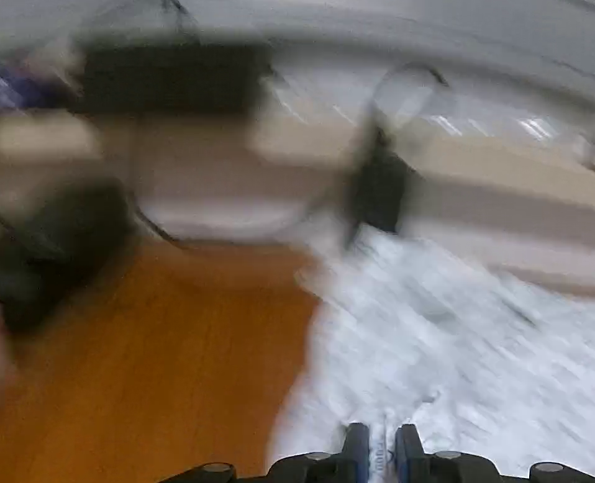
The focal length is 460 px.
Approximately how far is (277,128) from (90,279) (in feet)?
0.562

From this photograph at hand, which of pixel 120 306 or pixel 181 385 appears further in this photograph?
pixel 120 306

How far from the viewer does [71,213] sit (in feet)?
0.945

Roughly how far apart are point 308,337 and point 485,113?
27.8cm

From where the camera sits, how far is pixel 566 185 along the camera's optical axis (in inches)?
12.87

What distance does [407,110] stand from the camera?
38.9 cm

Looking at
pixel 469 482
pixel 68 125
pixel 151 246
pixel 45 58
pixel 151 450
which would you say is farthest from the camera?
pixel 151 246

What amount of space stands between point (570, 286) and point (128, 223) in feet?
1.325

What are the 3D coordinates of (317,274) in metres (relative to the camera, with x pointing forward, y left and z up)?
(0.317, -0.013, -0.022)

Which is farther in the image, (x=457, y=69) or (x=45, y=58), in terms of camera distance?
(x=457, y=69)

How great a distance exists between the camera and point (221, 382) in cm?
23.6

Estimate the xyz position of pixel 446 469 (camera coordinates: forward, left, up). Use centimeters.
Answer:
(9.3, -3.3, -5.2)

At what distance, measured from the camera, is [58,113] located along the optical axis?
320mm

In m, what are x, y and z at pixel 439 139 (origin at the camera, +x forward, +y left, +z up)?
(0.323, -0.100, 0.077)

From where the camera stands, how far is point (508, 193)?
0.377m

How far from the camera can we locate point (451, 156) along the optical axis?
32.6 cm

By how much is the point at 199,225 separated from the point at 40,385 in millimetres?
207

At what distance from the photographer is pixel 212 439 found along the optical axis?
0.653 feet

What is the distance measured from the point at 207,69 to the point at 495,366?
10.02 inches

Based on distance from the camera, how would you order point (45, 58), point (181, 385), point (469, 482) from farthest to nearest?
point (45, 58)
point (181, 385)
point (469, 482)

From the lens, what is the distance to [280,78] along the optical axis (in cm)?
40.4

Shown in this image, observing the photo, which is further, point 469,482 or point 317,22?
point 317,22

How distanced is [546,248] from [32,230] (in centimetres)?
42.3
